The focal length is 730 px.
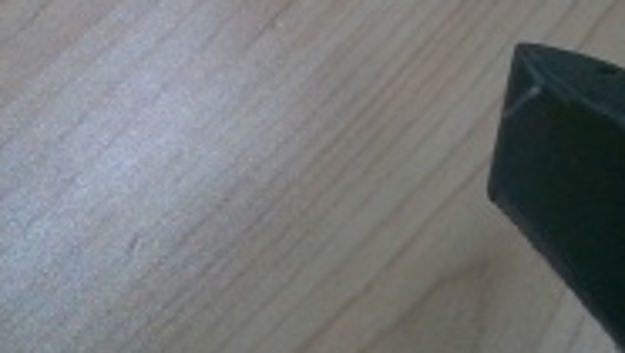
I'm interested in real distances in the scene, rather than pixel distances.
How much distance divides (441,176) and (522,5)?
45 mm

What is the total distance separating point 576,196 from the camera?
0.09m

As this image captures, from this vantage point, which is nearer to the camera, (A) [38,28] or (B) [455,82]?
(A) [38,28]

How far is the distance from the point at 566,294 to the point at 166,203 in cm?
6.7

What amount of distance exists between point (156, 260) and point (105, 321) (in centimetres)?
1.2

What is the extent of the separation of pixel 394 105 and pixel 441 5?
2.7cm

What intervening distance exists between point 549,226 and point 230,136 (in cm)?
5.4

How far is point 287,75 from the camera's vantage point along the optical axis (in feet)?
0.44

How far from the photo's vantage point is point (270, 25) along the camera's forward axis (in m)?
0.14

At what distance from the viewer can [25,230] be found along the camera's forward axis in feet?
0.36

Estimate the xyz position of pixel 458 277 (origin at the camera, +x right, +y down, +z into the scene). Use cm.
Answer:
(2.3, 1.6, 12.9)

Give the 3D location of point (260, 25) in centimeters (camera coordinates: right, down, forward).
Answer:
(-1.0, -2.9, 13.7)

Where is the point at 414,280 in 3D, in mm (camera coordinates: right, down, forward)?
(16, 16, 126)

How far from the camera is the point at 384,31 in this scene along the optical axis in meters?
0.14

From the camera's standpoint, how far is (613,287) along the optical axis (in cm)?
8.6

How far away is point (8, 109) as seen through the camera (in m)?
0.12

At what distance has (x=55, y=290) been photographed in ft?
0.36

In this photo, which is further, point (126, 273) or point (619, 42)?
point (619, 42)

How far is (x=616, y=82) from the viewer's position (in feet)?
0.28

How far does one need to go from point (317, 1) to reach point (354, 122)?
0.03 m

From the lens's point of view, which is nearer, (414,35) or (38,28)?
(38,28)
